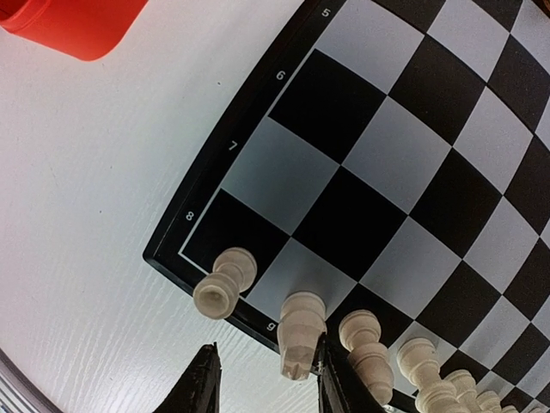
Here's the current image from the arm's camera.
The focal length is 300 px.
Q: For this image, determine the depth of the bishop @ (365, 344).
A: 86 millimetres
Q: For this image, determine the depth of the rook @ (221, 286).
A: 82 millimetres
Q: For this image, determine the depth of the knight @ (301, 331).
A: 90 millimetres
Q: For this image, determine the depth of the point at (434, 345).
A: 106 millimetres
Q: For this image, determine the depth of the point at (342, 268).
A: 107 millimetres
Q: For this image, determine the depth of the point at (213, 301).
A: 84 millimetres
